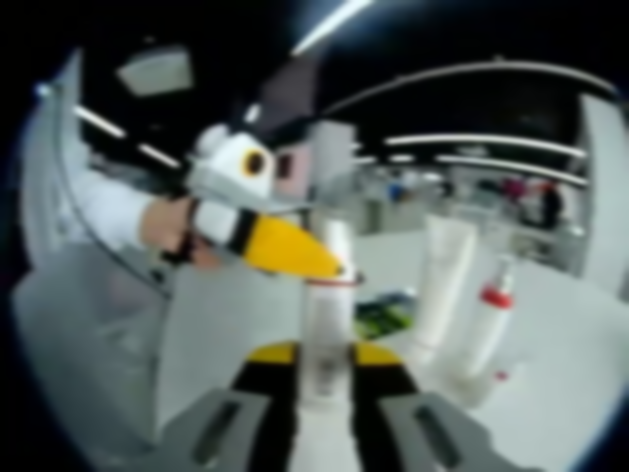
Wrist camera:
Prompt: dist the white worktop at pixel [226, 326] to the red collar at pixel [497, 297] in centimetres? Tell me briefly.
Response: ~36.9 centimetres

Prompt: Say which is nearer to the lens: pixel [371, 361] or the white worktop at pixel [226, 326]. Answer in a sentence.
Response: Pixel [371, 361] sits closer.

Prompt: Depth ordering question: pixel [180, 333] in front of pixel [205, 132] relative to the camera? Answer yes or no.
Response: no

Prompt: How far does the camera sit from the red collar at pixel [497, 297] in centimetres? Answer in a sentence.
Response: Its depth is about 14.7 centimetres.

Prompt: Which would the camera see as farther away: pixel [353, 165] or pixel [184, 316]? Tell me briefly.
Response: pixel [353, 165]

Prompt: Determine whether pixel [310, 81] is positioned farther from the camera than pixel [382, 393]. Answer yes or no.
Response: yes

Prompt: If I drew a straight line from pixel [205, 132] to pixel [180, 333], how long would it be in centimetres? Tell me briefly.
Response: Roughly 29.6 centimetres in a straight line.

